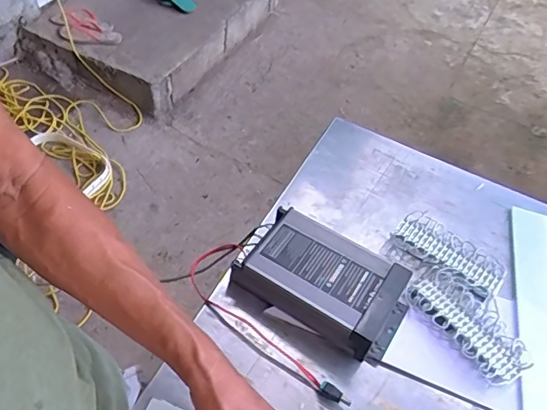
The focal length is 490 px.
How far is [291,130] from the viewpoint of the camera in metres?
1.91

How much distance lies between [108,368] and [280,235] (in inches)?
9.74

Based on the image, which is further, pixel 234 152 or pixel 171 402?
pixel 234 152

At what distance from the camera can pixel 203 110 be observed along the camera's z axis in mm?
1908

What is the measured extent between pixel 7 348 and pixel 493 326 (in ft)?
1.70

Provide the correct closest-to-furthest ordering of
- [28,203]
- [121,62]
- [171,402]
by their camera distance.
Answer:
[28,203] < [171,402] < [121,62]

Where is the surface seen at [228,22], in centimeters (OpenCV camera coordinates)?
(-18.7, -74.3, 201.1)

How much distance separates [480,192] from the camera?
744 mm

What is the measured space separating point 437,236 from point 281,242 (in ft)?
0.71

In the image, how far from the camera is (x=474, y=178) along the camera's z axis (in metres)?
0.76

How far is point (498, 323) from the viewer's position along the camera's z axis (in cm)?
59.6

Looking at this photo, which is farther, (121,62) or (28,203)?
(121,62)

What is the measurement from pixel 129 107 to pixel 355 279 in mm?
1448

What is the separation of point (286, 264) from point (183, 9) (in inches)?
68.42

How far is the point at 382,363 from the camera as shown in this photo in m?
0.55

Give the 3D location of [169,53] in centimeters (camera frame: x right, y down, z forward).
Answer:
(-39.8, -57.5, 185.8)

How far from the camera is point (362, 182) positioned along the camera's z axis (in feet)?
2.40

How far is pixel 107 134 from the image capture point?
1.77 metres

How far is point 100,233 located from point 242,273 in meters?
0.22

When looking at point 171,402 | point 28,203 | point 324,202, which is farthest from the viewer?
point 324,202

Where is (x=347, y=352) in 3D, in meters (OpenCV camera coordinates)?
(0.081, 0.164, 0.555)

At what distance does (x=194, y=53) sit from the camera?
6.118 feet

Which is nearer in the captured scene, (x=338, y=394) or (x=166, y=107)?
(x=338, y=394)
